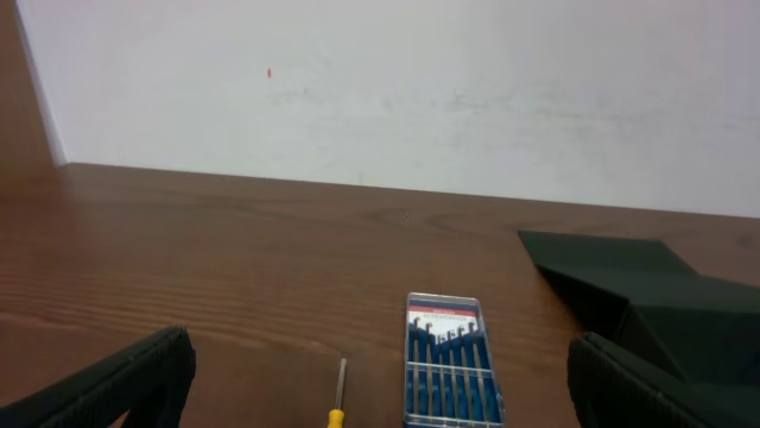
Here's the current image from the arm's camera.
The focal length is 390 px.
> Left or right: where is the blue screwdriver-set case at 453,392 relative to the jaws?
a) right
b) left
a)
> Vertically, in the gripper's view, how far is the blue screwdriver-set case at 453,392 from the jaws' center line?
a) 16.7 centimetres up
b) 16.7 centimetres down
b)
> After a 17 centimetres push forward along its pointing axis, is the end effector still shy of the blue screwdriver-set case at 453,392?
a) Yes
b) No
b)
